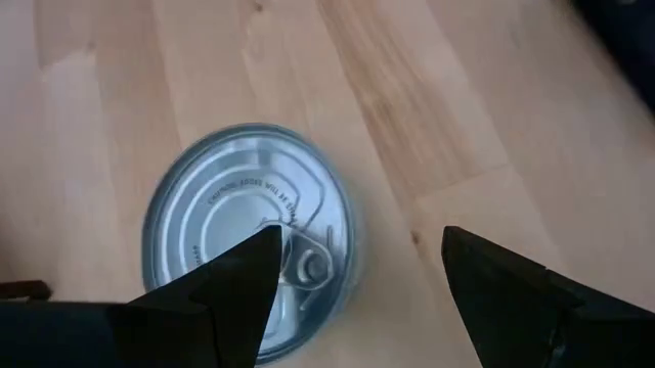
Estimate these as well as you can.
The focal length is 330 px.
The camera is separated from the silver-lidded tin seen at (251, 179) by twelve centimetres.
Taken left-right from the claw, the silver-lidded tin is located four centimetres left.
